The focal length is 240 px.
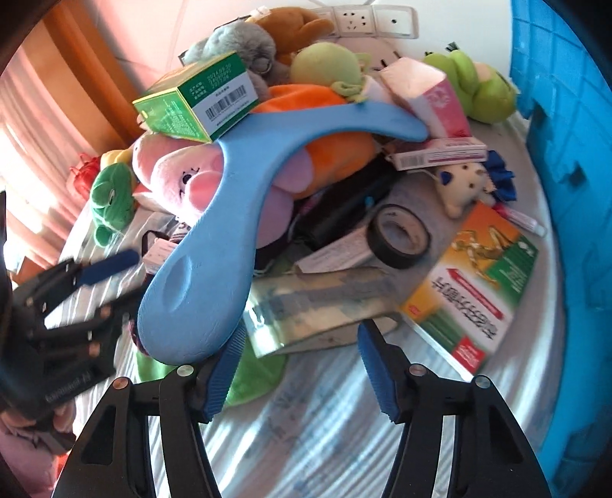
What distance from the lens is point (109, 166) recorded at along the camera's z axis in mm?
260

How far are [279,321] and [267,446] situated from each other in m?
0.120

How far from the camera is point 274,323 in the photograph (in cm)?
12.3

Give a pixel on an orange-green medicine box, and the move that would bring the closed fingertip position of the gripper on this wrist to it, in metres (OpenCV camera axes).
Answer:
(478,283), offset (0.137, -0.019, 0.017)

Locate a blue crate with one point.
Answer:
(573, 192)

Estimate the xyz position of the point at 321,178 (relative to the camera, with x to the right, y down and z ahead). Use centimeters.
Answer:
(1.7, -7.0, 19.1)

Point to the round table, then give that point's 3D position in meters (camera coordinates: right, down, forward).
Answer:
(325,440), at (0.018, 0.135, 0.140)

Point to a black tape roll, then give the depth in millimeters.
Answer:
(400, 237), 181 millimeters

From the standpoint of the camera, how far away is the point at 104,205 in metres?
0.245

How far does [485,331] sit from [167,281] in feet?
0.673

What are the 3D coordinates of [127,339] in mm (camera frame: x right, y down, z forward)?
(-214, 97, 221)

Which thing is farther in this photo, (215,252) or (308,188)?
(308,188)

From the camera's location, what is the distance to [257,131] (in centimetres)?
14.4

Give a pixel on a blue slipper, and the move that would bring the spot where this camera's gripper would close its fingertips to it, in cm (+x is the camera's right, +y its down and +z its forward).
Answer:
(214, 249), offset (-4.2, -4.2, -2.4)

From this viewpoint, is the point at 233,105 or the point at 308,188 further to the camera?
the point at 308,188

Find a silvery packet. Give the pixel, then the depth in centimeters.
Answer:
[317, 310], 12.3 centimeters

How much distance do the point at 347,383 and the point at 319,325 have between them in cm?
7.5

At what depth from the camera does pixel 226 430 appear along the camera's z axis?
0.516 ft

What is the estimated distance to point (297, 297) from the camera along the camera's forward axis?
0.423 feet

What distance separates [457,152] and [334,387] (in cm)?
22.8

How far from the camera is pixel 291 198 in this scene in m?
0.178

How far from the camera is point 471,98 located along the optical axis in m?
0.201

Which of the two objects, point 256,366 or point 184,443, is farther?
point 256,366
